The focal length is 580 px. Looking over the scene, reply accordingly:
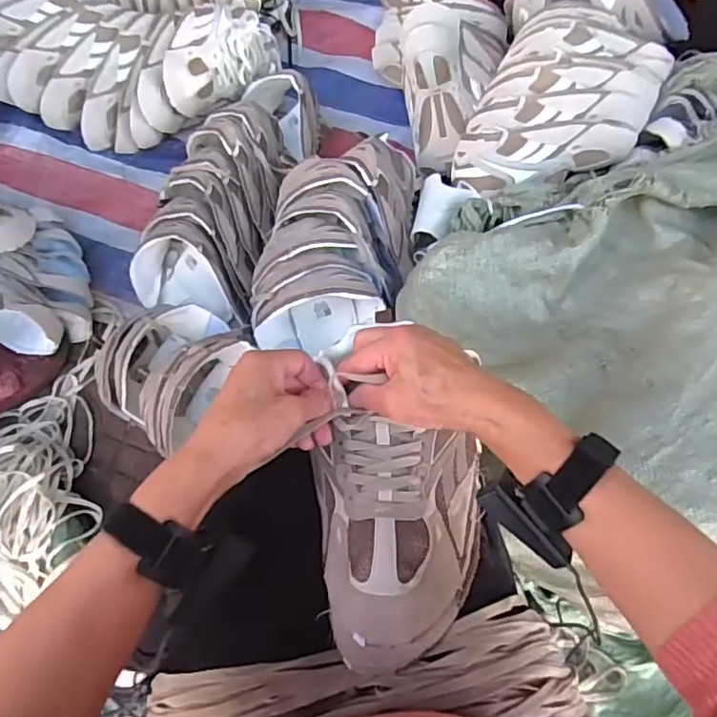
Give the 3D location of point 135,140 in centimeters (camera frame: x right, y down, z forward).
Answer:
(-35.5, -34.7, 90.1)

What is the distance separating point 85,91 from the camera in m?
0.877

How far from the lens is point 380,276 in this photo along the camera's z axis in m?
0.780

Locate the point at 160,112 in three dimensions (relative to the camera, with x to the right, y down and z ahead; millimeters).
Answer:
(-304, -379, 867)

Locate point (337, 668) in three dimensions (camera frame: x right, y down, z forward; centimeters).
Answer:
(-1.6, 22.4, 42.8)

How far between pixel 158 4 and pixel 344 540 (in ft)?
3.101

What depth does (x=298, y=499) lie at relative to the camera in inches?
20.03

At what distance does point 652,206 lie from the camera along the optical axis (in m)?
0.729

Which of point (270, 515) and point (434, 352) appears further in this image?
point (270, 515)

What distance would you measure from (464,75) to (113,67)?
0.534 meters

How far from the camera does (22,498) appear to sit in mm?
749

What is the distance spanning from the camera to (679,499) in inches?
22.67

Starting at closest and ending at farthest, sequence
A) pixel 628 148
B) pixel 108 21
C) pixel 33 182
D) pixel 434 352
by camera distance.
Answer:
1. pixel 434 352
2. pixel 628 148
3. pixel 108 21
4. pixel 33 182

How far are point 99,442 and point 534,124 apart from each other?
750mm

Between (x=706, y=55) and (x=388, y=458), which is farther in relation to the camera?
(x=706, y=55)

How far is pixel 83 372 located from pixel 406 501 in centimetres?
63.5

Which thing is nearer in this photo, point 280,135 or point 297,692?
point 297,692

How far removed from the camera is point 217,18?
2.772 ft

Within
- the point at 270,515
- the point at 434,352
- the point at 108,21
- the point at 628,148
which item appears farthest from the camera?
the point at 108,21

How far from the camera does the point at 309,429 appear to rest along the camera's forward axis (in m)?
0.449

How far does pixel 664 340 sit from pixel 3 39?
3.286 ft

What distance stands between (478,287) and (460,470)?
305mm

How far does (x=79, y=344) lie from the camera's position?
34.79 inches
